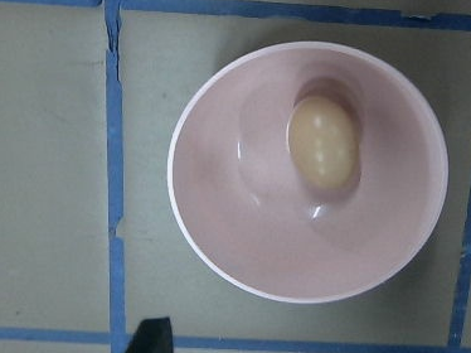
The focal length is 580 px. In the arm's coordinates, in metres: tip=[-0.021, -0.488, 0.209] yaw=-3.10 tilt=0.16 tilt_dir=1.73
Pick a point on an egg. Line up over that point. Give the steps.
Egg: pixel (321, 133)
Spot straight below the gripper: (316, 139)
Error right in the image: about 0.003 m
Error up in the image: about 0.004 m
Image right, in the arm's axes = (cos(yaw), sin(yaw)) = (cos(-3.10), sin(-3.10)) = (-0.999, -0.042)
Image up, in the arm's axes = (-sin(yaw), cos(yaw)) = (0.042, -0.999)
Move = error right * image right + error up * image up = 0.003 * (-0.999, -0.042) + 0.004 * (0.042, -0.999) = (-0.003, -0.004) m
Goal = tip + move = (-0.021, -0.488) + (-0.003, -0.004) = (-0.024, -0.492) m
Length of the move = sqrt((-0.003)^2 + (-0.004)^2) = 0.005 m
Already lined up (within 0.02 m)? 0.005 < 0.02, so yes
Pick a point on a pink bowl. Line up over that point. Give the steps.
Pink bowl: pixel (289, 241)
Spot straight below the gripper: (316, 139)
Error right in the image: about -0.017 m
Error up in the image: about -0.069 m
Image right, in the arm's axes = (cos(yaw), sin(yaw)) = (cos(-3.10), sin(-3.10)) = (-0.999, -0.042)
Image up, in the arm's axes = (-sin(yaw), cos(yaw)) = (0.042, -0.999)
Move = error right * image right + error up * image up = -0.017 * (-0.999, -0.042) + (-0.069) * (0.042, -0.999) = (0.014, 0.070) m
Goal = tip + move = (-0.021, -0.488) + (0.014, 0.070) = (-0.007, -0.418) m
Length of the move = sqrt(0.014^2 + 0.070^2) = 0.071 m
Already lined up (within 0.02 m)? 0.071 >= 0.02, so no
